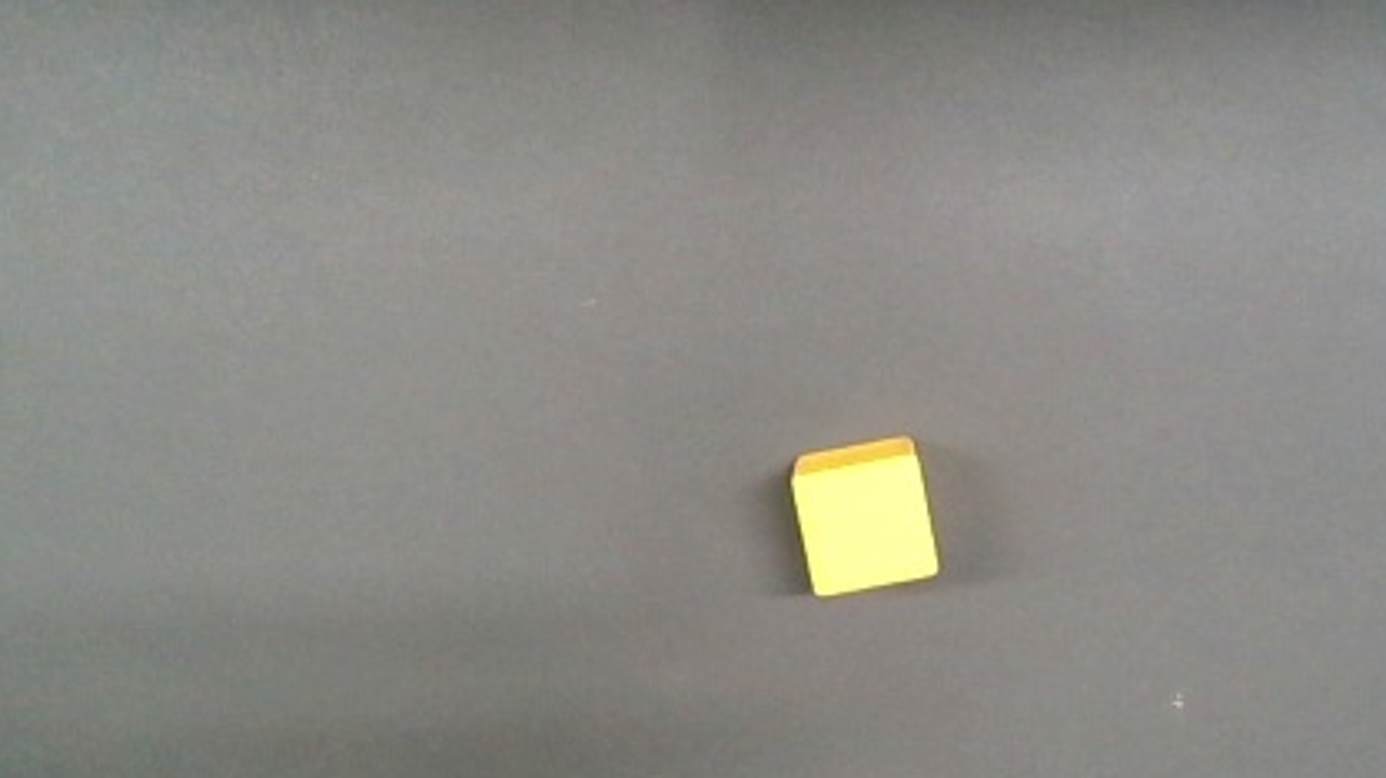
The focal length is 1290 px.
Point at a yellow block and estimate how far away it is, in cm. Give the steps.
Position in the image: (865, 520)
Opposite edges: (850, 446), (878, 586)
Apparent size = √((878 - 850)² + (586 - 446)²) = 143 px
Physical size ≈ 5.8 cm
Depth = focal length · physical size / apparent size = 1290 · 5.8 / 143 = 52.3 cm
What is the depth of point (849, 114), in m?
0.540
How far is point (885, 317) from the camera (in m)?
0.549
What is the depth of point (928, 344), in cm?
55.0
